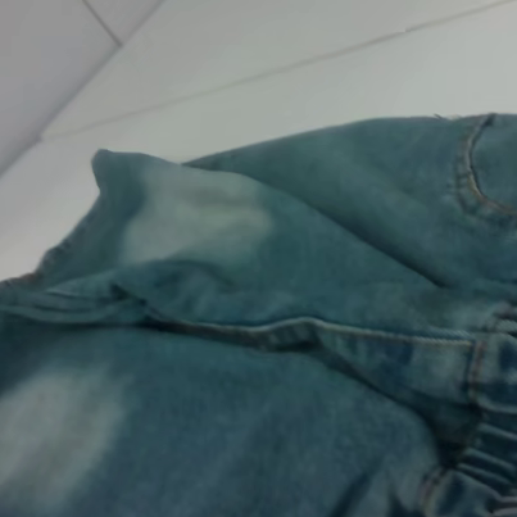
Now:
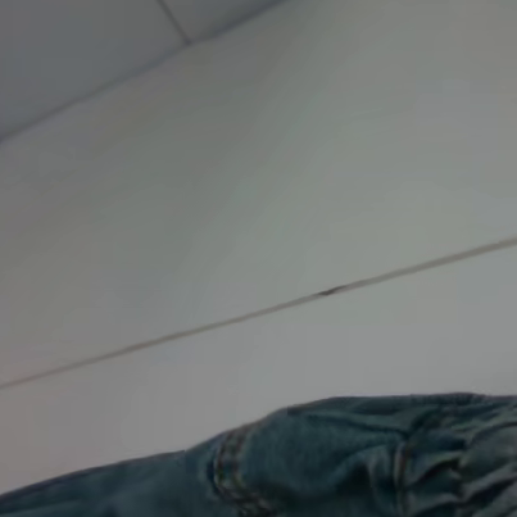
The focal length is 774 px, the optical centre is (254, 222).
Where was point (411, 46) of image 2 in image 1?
out of view
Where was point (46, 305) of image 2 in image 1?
[292, 16]
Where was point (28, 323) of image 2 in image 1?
[277, 30]
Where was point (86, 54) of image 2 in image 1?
out of view
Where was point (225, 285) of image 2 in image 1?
out of view
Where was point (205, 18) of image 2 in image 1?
out of view
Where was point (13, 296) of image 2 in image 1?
[263, 12]
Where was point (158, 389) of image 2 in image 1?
[387, 63]
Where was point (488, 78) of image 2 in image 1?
out of view
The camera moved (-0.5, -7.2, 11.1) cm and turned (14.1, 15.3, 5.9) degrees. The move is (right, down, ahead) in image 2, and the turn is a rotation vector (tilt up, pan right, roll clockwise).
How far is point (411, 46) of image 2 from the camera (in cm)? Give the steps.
Match in image 1: out of view, so can't triangulate
Estimated depth ≈ 62.4 cm
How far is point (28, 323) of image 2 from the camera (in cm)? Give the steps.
Match in image 1: (277, 30)
Lens distortion: small
Without the rotation = (277, 30) rotated by (-14.1, -15.3, -5.9) degrees = (58, 232)
Parallax in y = 232 − 323 = -91 px
Pixels from centre = 232 − 222 = 10 px
Depth = (focal length × move down − pixels from centre × move ahead) ÷ parallax = (774 × (-7.2) − 10 × 11.1) ÷ (-91) = (-5572.8 − 111) ÷ (-91) = -5683.8 ÷ (-91) = 62.5 cm
